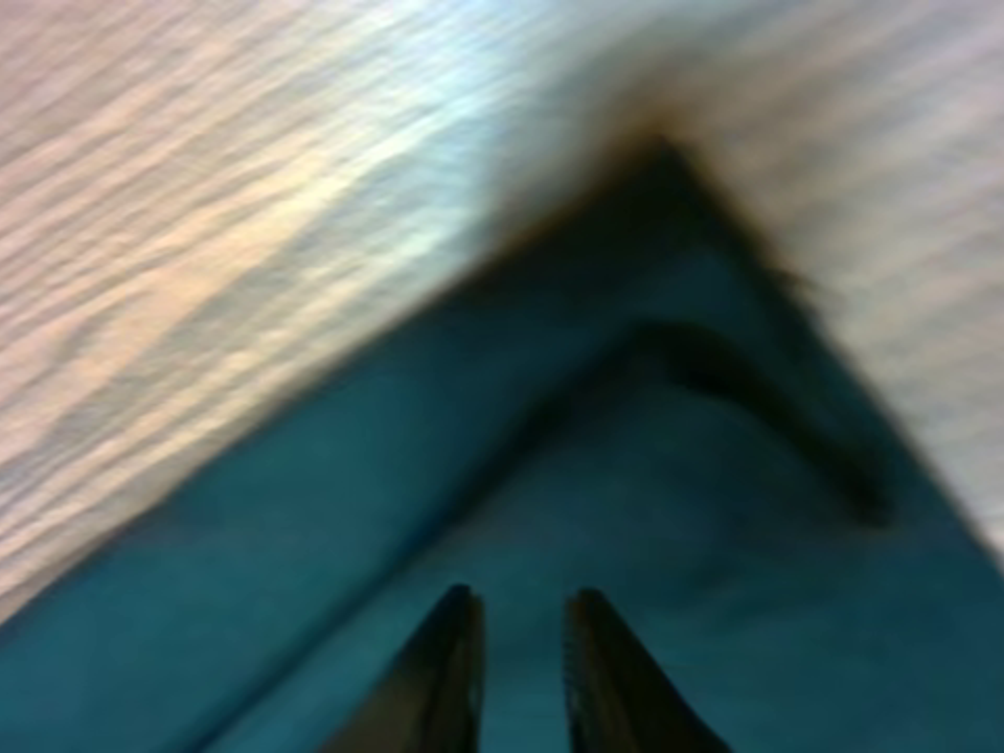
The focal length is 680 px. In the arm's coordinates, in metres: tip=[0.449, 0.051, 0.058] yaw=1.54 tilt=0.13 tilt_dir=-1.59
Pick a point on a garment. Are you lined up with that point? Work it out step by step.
Garment: pixel (841, 634)
Where the gripper would land: (560, 415)
Offset right in the picture: about 0.071 m
Offset up in the picture: about -0.055 m
Picture right, in the arm's axes = (cos(yaw), sin(yaw)) = (cos(1.54), sin(1.54)) = (0.031, 1.000)
Picture up, in the arm's axes = (-sin(yaw), cos(yaw)) = (-1.000, 0.031)
Move = offset right * picture right + offset up * picture up = 0.071 * (0.031, 1.000) + (-0.055) * (-1.000, 0.031) = (0.057, 0.069) m
New position = tip + move = (0.449, 0.051) + (0.057, 0.069) = (0.506, 0.120) m
Distance to move = sqrt(0.057^2 + 0.069^2) = 0.089 m
Lined up (within 0.02 m)? 0.089 >= 0.02, so no
